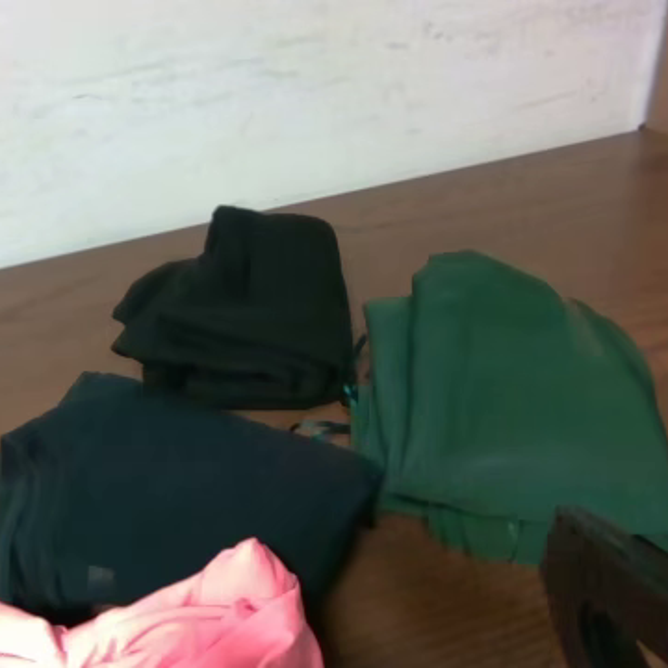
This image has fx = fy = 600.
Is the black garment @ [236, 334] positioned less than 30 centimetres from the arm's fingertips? Yes
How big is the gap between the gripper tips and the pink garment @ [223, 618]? 12.9 centimetres
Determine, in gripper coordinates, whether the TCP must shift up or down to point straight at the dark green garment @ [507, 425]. Down
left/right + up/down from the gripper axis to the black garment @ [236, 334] Left by 0.7 centimetres, down by 7.3 centimetres
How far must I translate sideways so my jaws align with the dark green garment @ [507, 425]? Right by 11.4 centimetres
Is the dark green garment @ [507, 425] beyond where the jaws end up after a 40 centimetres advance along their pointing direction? No
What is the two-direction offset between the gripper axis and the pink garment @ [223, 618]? Left by 0.8 centimetres, down by 10.4 centimetres
